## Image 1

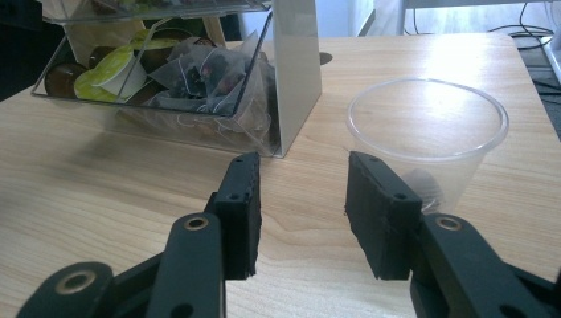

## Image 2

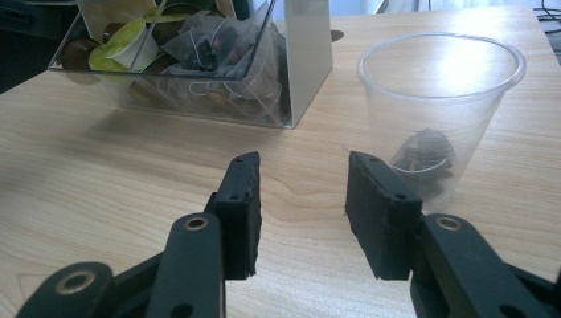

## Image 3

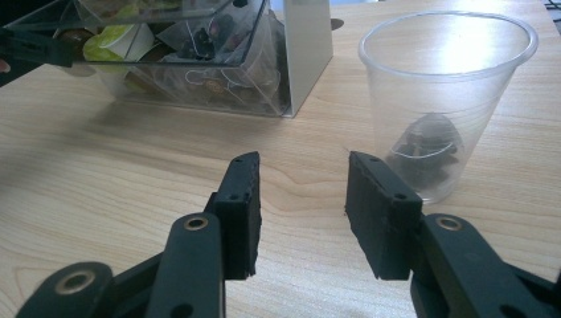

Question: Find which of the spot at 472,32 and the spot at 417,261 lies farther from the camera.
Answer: Out of the spot at 472,32 and the spot at 417,261, the one further from the camera is the spot at 472,32.

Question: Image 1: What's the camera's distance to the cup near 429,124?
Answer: Along the camera's viewing axis, the cup near 429,124 is 0.171 metres out.

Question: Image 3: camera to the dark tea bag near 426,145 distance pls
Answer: Seen from the camera, the dark tea bag near 426,145 lies at a depth of 0.145 metres.

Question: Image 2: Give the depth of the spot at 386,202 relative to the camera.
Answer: The distance from the camera to the spot at 386,202 is 0.073 metres.

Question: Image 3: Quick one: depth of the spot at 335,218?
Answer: From where the picture was taken, the spot at 335,218 is about 0.183 metres away.

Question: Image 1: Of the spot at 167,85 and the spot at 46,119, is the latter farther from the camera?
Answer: Yes

